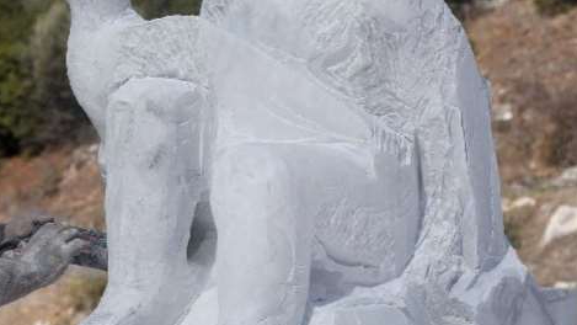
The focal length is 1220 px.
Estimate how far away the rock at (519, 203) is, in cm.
847.7
